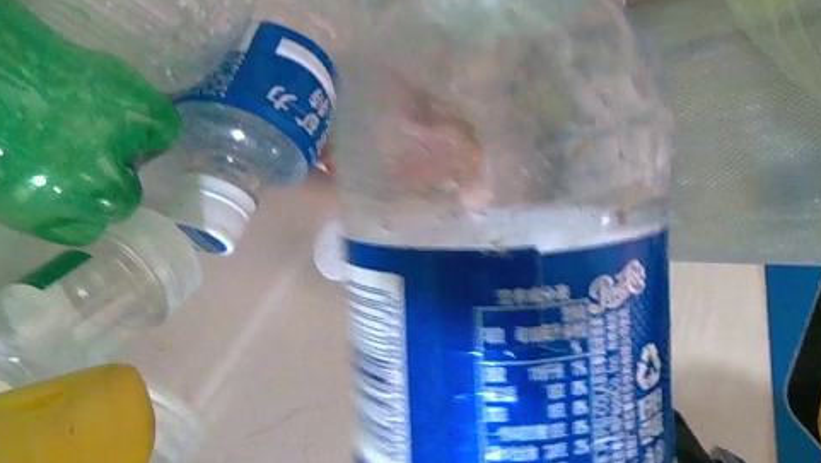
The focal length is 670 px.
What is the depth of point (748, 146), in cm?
44.0
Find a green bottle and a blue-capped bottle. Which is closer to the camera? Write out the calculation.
Green bottle: pixel (41, 123), depth ≈ 18.6 cm
Blue-capped bottle: pixel (504, 115), depth ≈ 10.1 cm
Comparison: 10.1 < 18.6
Closer: blue-capped bottle
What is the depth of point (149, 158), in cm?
21.4
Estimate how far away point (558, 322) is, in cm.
9.6
